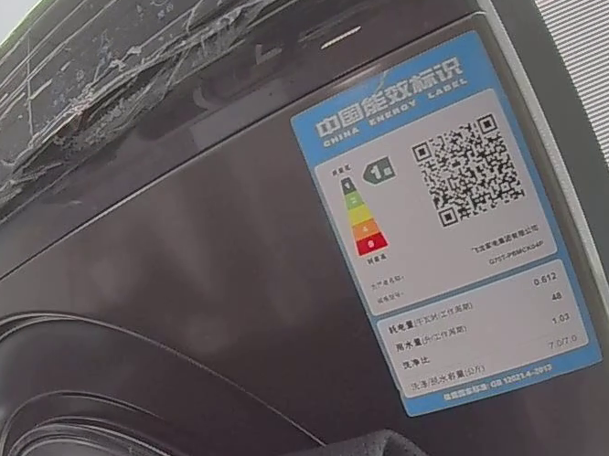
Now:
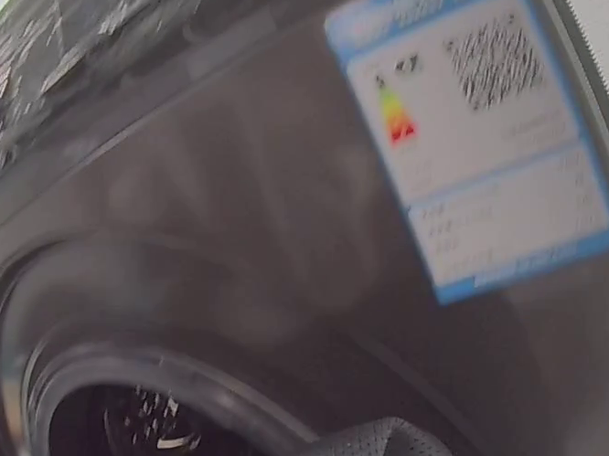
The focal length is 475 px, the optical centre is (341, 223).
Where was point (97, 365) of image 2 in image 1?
[68, 445]
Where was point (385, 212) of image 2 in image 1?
[352, 322]
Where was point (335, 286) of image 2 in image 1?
[302, 391]
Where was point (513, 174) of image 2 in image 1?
[486, 289]
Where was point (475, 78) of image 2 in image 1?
[446, 187]
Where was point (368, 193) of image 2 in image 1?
[331, 303]
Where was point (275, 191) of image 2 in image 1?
[241, 293]
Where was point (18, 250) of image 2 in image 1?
out of view
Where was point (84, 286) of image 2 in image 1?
[57, 362]
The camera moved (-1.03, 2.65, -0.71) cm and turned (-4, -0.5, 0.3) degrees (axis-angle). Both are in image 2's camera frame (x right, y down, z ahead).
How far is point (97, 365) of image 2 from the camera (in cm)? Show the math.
Match in image 1: (68, 445)
Lens distortion: too large to triangulate
Depth ≈ 25.5 cm
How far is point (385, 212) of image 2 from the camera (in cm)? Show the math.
Match in image 1: (352, 322)
Lens distortion: small
Without the rotation = (352, 322) rotated by (4, 0.5, -0.3) degrees = (356, 288)
Shift in y = 288 - 212 = 76 px
Pixels from centre = 288 - 223 = 65 px
Depth = (focal length × move down - pixels from centre × move ahead) / shift = (475 × 2.65 - 65 × (-0.71)) / 76 = (1258.75 - (-46.15)) / 76 = 1304.9 / 76 = 17.2 cm
